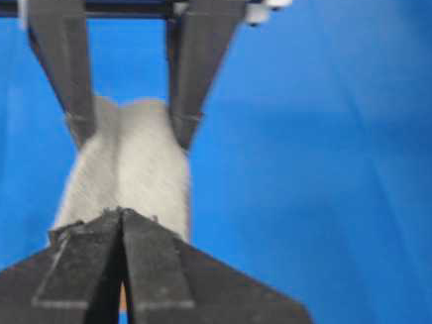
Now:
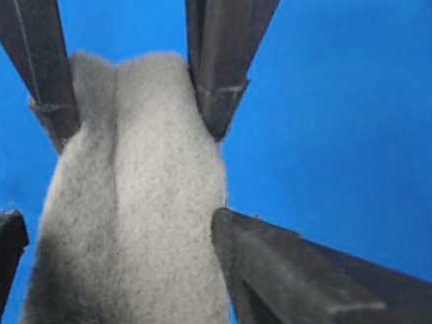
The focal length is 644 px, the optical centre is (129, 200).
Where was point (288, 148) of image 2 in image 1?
[248, 213]
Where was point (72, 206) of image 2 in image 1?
[90, 178]
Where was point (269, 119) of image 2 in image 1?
[234, 192]
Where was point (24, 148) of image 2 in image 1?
[41, 200]
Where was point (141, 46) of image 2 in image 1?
hidden
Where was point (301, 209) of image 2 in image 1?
[255, 257]
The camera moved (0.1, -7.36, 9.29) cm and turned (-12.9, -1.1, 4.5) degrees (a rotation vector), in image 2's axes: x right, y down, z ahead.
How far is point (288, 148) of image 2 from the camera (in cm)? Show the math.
Match in image 1: (248, 213)
Lens distortion: small
Without the rotation = (248, 213) rotated by (12.9, 1.1, -4.5) degrees = (259, 56)
Parallax in y = 56 - 148 = -92 px
Pixels from centre = 56 - 200 = -144 px
Depth = (focal length · move down - pixels from centre · move ahead) / parallax = (644 · (-7.36) - (-144) · 9.29) / (-92) = (-4739.84 - (-1337.76)) / (-92) = -3402.08 / (-92) = 37.0 cm
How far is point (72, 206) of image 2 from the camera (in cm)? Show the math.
Match in image 1: (90, 178)
Lens distortion: small
Without the rotation = (90, 178) rotated by (12.9, 1.1, -4.5) degrees = (94, 32)
Parallax in y = 32 - 206 = -174 px
Pixels from centre = 32 - 200 = -168 px
Depth = (focal length · move down - pixels from centre · move ahead) / parallax = (644 · (-7.36) - (-168) · 9.29) / (-174) = (-4739.84 - (-1560.72)) / (-174) = -3179.12 / (-174) = 18.3 cm
